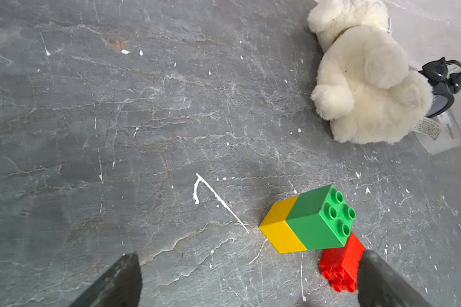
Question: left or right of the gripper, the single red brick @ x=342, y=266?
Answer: I'm going with right.

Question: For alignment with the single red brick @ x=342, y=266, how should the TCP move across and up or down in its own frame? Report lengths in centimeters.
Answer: Shift 8.9 cm to the right and 14.0 cm down.

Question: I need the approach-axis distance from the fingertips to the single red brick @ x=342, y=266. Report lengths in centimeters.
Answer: Approximately 10.3 cm.

